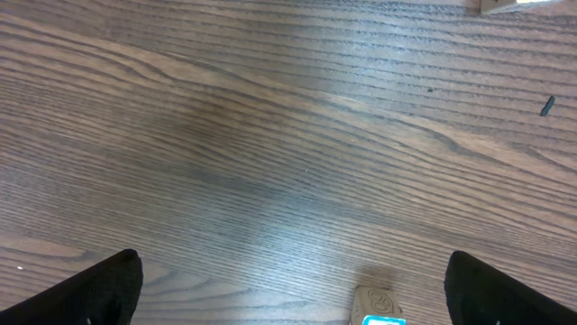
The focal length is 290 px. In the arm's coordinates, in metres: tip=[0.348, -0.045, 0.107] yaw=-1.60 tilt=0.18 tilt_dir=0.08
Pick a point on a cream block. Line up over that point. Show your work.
Cream block: pixel (376, 301)
Spot straight below the gripper: (292, 166)
Gap right in the picture ~ 0.067 m
Gap up in the picture ~ -0.104 m
Picture right, in the arm's axes = (cos(yaw), sin(yaw)) = (cos(-1.60), sin(-1.60)) = (-0.029, -1.000)
Picture up, in the arm's axes = (-sin(yaw), cos(yaw)) = (1.000, -0.029)
Move = gap right * picture right + gap up * picture up = 0.067 * (-0.029, -1.000) + (-0.104) * (1.000, -0.029) = (-0.106, -0.064) m
Target = tip + move = (0.348, -0.045) + (-0.106, -0.064) = (0.242, -0.109) m
Length of the move = sqrt((-0.106)**2 + (-0.064)**2) = 0.124 m
Already lined up (within 0.02 m)? 0.124 >= 0.02, so no
